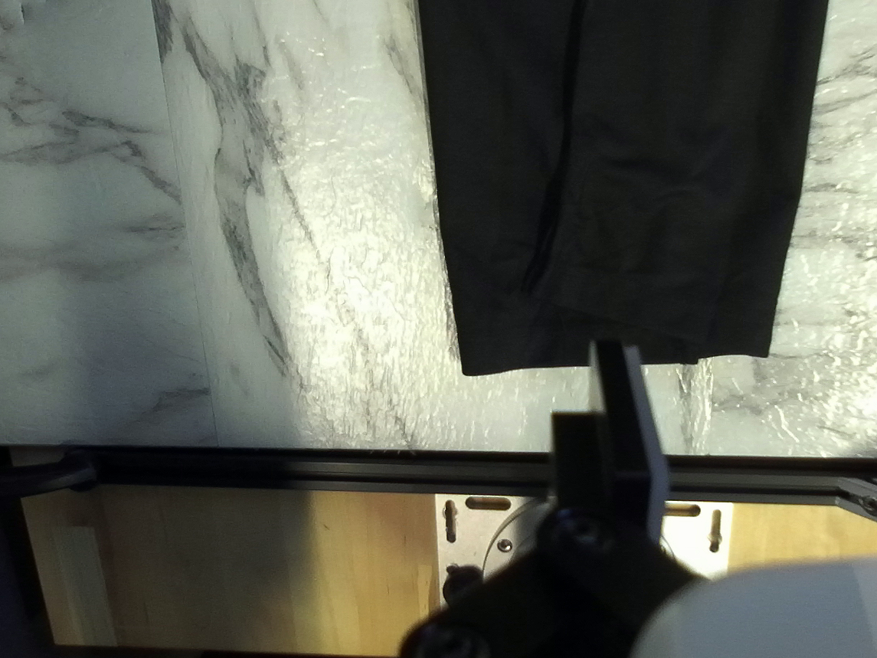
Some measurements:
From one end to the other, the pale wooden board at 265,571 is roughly twenty-eight centimetres.
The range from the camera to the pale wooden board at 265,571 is fifty-seven centimetres.
